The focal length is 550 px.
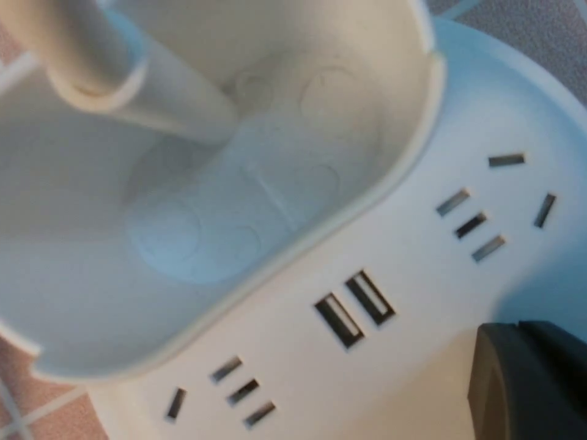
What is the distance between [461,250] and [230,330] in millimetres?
42

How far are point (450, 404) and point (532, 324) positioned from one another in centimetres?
2.0

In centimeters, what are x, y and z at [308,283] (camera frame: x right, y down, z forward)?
(0.3, 1.1, 9.6)

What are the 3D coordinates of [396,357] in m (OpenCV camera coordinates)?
(0.018, 0.024, 0.096)

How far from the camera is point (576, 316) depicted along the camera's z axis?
0.095 meters

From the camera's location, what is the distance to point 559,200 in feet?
0.303

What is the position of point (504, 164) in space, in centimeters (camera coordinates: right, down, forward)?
(3.5, -0.9, 9.2)

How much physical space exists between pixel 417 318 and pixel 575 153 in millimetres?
38

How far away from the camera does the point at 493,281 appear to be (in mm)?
94

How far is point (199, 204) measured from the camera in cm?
10.4

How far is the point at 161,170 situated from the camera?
10.4cm

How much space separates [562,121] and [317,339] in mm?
55

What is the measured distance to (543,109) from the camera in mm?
91

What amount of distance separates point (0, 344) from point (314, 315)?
0.266 ft

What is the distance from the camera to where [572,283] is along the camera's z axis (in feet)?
0.309

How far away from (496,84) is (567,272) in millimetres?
34

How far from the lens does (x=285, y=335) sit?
9.7 centimetres

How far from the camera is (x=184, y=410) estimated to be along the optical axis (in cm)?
9.9
